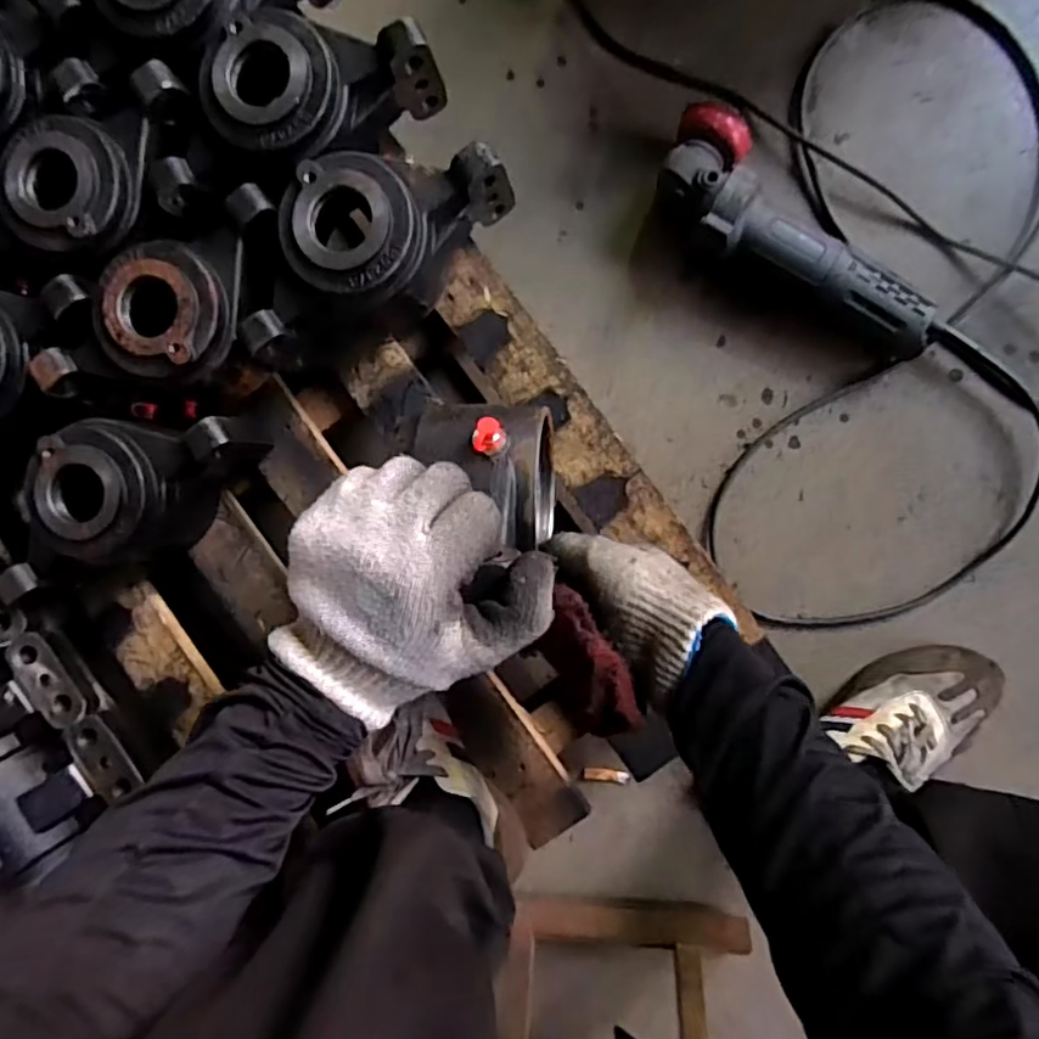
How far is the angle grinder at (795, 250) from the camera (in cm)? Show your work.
Edge pixels: (679, 122), (916, 355)
Actual span ≈ 28.6 cm
Apparent span = √((916 − 679)² + (355 − 122)²) = 332 px
Focal length ≈ 690 px
Depth = focal length × actual span ÷ apparent span = 690 × 28.6 ÷ 332 = 59.4 cm
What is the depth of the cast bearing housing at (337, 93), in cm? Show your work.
Edge pixels: (199, 75), (445, 99)
Actual span ≈ 18.6 cm
Apparent span = √((445 − 199)² + (99 − 75)²) = 247 px
Depth = focal length × actual span ÷ apparent span = 690 × 18.6 ÷ 247 = 52.0 cm
